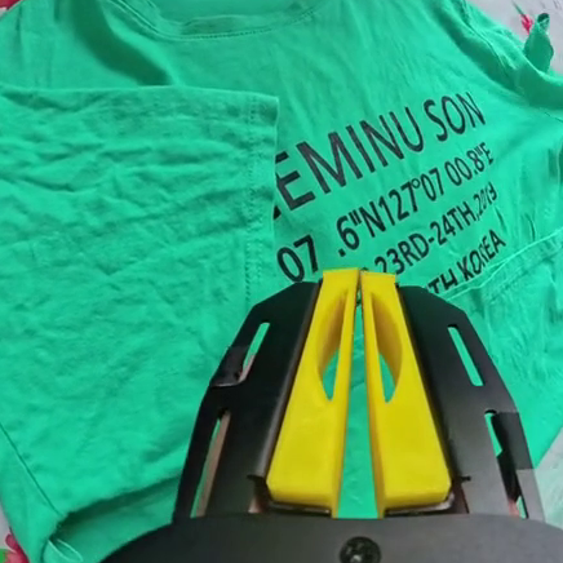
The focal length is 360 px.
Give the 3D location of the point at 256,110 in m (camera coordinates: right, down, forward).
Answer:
(-0.020, -0.110, 0.225)

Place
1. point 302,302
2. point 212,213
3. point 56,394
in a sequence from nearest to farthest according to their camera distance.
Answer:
point 302,302 < point 56,394 < point 212,213

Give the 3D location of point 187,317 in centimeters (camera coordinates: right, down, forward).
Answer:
(-5.2, 1.9, 20.2)

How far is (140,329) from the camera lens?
19.3cm

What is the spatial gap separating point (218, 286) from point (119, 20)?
189mm

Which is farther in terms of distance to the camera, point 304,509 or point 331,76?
point 331,76

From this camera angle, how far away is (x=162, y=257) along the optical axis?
0.203 m

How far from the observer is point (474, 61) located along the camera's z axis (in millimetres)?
315

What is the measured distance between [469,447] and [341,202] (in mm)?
205

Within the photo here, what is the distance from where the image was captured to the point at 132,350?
190 millimetres

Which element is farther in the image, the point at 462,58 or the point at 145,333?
the point at 462,58

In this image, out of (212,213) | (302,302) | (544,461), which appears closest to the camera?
(302,302)

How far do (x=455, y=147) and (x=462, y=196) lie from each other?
4.9 cm

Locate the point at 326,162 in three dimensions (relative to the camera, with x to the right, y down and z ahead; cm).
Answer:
(2.9, -8.4, 24.7)

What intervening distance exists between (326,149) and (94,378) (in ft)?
0.674

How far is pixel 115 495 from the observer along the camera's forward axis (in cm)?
16.3

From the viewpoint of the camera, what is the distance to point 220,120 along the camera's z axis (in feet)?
0.719

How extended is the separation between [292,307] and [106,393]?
13.3 centimetres

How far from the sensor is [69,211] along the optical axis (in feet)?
0.617

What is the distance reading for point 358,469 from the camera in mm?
224

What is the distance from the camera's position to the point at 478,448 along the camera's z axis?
0.201 ft

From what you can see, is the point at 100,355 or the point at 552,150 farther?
the point at 552,150

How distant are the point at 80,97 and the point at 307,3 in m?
0.195
